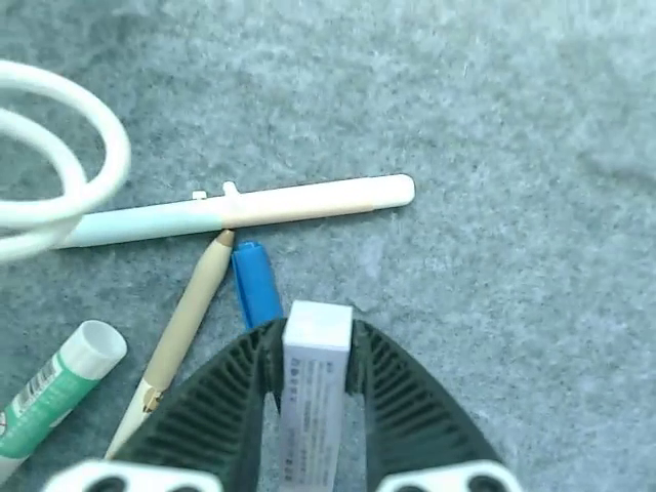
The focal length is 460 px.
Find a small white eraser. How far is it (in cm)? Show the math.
Position in the image: (313, 400)
Endpoints: (280, 395), (344, 401)
Span in pixels = sqrt((344 - 280)^2 + (401 - 395)^2) = 64 px
Real span: about 1.6 cm
Depth = focal length * real span / span in pixels = 460 * 1.6 / 64 = 11.5 cm
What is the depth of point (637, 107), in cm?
16.6
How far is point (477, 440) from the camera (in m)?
0.09
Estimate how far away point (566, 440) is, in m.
0.18
